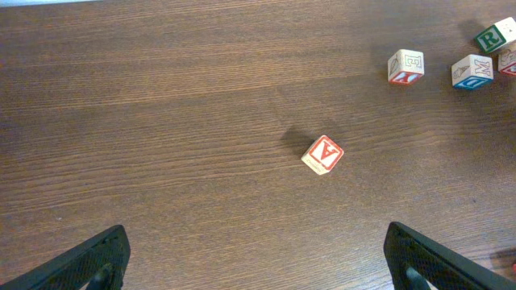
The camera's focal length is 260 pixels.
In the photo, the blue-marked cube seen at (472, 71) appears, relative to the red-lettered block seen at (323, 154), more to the right.
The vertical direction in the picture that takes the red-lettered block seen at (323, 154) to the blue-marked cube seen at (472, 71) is up.
